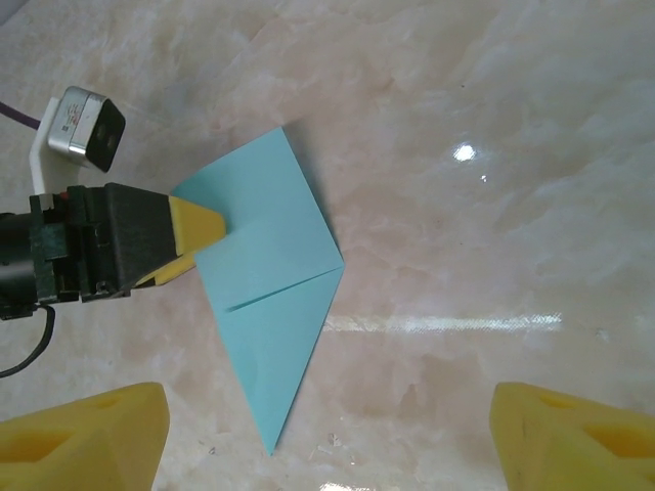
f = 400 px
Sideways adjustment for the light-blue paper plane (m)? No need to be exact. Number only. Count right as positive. -0.04
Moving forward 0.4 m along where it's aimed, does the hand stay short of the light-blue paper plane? No.
